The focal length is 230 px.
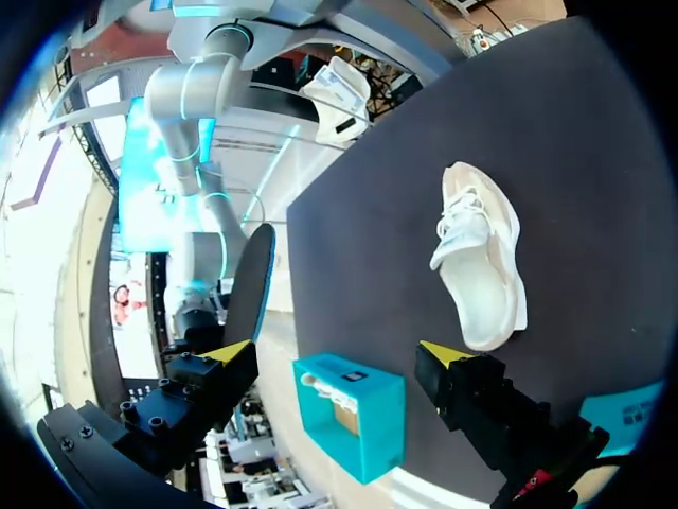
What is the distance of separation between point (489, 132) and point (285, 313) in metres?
3.659

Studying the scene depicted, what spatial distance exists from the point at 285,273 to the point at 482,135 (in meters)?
3.375

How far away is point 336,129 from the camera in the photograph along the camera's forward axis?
140.2cm

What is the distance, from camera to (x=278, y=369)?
407.4 centimetres

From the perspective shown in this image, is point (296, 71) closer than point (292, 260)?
No

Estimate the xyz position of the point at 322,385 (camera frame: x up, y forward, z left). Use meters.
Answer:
(-0.355, 0.565, 0.040)

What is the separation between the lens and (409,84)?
89.8 cm

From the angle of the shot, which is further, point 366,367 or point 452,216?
point 366,367

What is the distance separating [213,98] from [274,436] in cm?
759.6

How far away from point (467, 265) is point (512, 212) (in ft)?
0.395

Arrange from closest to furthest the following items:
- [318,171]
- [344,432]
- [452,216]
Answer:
[452,216] → [344,432] → [318,171]

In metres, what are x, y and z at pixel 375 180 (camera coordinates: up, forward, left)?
(0.202, 0.542, -0.099)

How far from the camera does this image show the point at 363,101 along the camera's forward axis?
3.824 ft

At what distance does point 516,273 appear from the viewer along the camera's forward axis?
0.239m

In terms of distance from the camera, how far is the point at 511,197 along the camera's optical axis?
0.871ft

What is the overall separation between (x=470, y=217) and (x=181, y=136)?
54.2 cm

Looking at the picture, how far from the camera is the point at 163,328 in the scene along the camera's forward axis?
5421 mm

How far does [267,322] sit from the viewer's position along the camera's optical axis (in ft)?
14.745

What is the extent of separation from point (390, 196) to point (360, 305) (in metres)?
0.297

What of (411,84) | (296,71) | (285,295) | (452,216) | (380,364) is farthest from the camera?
(285,295)

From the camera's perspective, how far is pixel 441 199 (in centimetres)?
38.5

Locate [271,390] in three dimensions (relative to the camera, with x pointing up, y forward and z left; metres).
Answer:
(-3.216, 4.685, 1.599)

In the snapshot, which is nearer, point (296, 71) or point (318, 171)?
point (296, 71)
